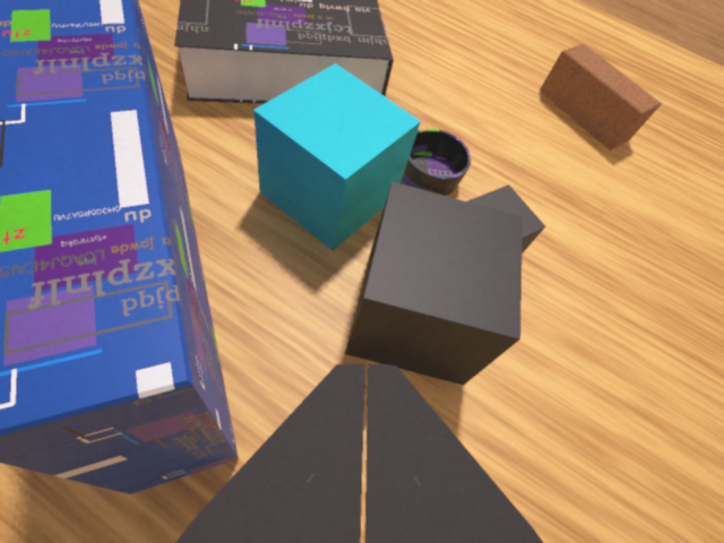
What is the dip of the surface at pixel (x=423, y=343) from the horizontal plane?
90 deg
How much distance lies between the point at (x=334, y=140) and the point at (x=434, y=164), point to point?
9.5 cm
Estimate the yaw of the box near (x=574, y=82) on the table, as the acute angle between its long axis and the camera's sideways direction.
55 deg
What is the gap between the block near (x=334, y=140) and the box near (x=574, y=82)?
16.0 cm
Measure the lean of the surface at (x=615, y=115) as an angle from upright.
0 deg
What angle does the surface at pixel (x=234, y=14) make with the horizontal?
0 deg
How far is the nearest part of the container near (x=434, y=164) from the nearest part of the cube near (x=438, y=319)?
4.9 cm
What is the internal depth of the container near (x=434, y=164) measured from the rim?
1.6 cm
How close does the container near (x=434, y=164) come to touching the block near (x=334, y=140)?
1.0 cm
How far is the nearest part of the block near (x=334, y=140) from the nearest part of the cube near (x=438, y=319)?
1.5 cm
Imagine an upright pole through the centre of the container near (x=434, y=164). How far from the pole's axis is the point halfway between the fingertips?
16.5 cm
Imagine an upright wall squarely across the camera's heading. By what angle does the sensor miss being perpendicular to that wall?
32 deg
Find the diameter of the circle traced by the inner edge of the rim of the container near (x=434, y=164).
3.5 cm
